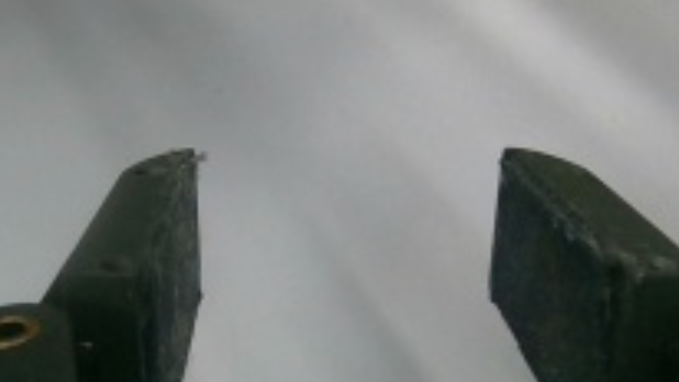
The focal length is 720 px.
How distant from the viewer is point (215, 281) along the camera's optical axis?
17.9 centimetres

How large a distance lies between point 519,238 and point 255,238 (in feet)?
0.325

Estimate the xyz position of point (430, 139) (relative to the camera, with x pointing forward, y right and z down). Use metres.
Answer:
(0.189, 0.023, -0.013)

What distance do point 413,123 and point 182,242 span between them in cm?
10.9

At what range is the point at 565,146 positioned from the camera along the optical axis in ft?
0.595

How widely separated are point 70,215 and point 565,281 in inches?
5.95

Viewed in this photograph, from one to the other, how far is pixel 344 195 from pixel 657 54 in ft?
0.293

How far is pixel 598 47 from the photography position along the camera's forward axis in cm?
19.4

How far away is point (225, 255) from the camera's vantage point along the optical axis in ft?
0.598

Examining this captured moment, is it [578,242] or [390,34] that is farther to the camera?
[390,34]

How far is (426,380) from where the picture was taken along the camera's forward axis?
6.25 inches

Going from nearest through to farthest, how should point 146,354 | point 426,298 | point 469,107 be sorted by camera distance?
point 146,354, point 426,298, point 469,107

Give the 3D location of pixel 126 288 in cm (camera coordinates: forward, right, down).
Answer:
(7.1, -2.1, 1.0)

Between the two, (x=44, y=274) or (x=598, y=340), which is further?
(x=44, y=274)

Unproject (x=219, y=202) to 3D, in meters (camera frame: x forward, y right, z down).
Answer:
(0.190, -0.032, 0.003)

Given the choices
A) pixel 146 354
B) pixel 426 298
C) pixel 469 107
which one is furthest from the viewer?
pixel 469 107

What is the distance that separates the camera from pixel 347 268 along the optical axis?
0.573 feet

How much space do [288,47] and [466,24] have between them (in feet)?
0.171

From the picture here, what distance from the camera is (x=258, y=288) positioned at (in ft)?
0.578

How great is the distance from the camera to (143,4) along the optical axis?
0.764 ft

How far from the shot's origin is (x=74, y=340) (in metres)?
0.068

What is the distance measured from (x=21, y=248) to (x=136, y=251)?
0.444ft

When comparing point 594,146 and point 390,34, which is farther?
point 390,34
